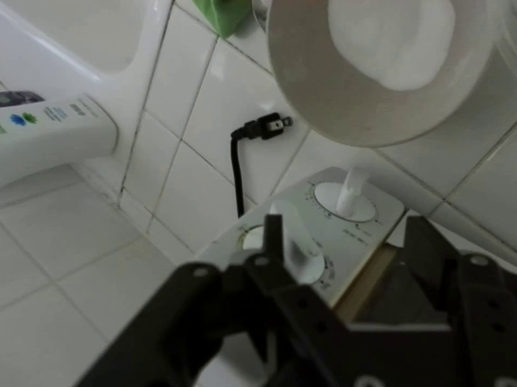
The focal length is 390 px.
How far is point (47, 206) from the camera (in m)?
0.445
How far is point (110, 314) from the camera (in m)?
0.382
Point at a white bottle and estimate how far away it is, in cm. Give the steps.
Position in the image: (12, 141)
Endpoints: (16, 105), (25, 175)
Apparent size = sqrt((25 - 16)**2 + (175 - 105)**2) = 71 px
Physical size ~ 6.9 cm
Distance from the camera = focal length * physical size / apparent size = 390 * 6.9 / 71 = 37.9 cm
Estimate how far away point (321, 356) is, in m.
0.076
